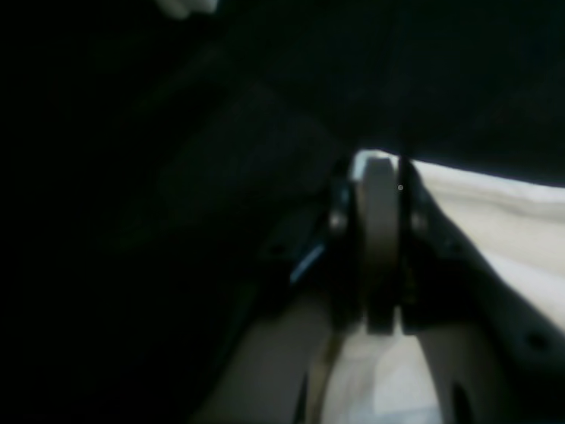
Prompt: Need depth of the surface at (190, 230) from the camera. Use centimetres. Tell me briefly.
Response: The surface at (190, 230) sits about 19.2 cm away.

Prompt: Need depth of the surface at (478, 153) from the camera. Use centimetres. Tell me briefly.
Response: The surface at (478, 153) sits about 17.0 cm away.

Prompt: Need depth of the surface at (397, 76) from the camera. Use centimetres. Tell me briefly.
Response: The surface at (397, 76) sits about 18.0 cm away.

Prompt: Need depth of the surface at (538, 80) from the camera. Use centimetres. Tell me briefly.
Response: The surface at (538, 80) sits about 16.8 cm away.

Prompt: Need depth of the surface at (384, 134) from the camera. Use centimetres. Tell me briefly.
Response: The surface at (384, 134) sits about 17.9 cm away.

